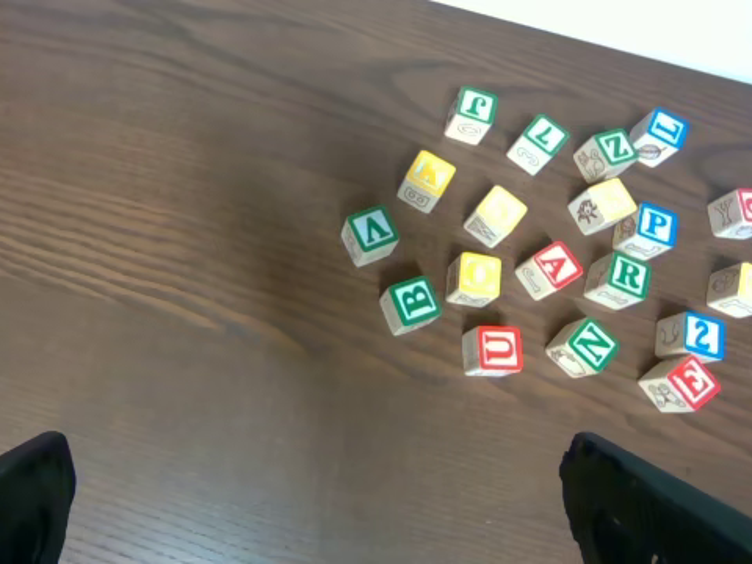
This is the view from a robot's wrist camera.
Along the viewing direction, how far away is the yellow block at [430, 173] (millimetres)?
383 mm.
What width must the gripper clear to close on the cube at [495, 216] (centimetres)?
4.0 cm.
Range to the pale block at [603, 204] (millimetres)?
389 mm.
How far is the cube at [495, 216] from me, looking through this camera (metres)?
0.377 m.
